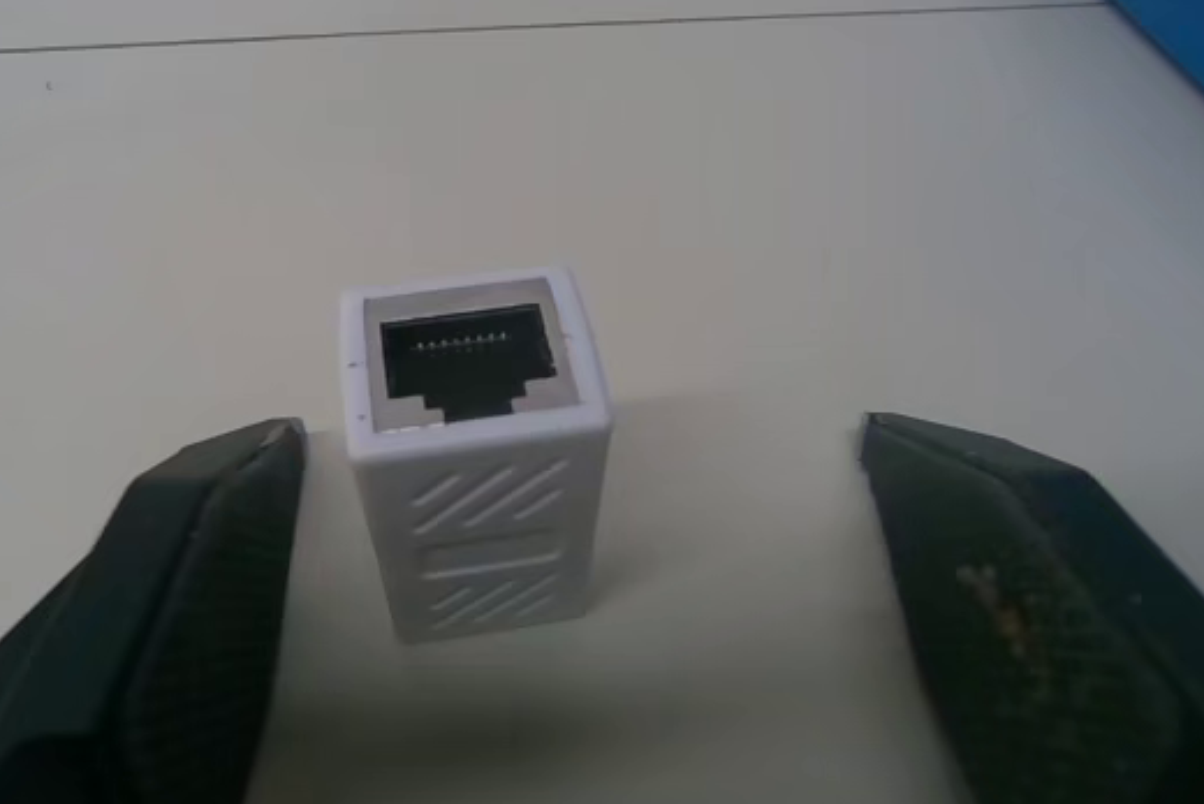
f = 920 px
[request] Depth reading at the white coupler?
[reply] Depth: 0.077m.
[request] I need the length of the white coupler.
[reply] That's around 0.037m.
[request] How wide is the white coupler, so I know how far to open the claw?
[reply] About 0.022m.
